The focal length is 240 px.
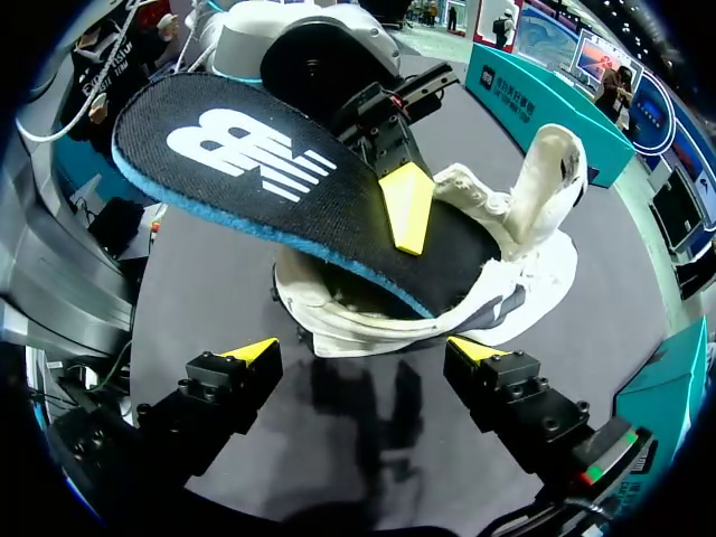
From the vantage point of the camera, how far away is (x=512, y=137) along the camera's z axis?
354mm

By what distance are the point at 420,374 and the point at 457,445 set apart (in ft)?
0.265

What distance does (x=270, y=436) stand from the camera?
151 mm

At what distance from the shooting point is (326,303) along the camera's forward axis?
0.118 metres

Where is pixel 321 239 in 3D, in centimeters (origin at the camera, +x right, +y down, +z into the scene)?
(-1.3, -0.5, 7.3)

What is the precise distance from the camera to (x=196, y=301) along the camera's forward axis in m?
0.209

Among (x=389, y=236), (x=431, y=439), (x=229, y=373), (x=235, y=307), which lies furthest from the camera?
(x=235, y=307)

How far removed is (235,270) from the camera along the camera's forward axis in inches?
8.93

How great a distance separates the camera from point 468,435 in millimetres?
149

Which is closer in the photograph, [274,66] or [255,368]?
[255,368]

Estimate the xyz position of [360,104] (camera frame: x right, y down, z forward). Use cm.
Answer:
(-0.1, -9.6, 12.8)

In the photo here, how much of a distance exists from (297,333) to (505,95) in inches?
20.93

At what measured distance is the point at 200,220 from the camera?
0.262m

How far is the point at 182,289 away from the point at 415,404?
0.270m

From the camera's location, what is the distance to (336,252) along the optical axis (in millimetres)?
76

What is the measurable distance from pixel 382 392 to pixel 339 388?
1.39 inches

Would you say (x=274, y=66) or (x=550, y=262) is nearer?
(x=274, y=66)

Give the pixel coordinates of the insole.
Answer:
[281,180]
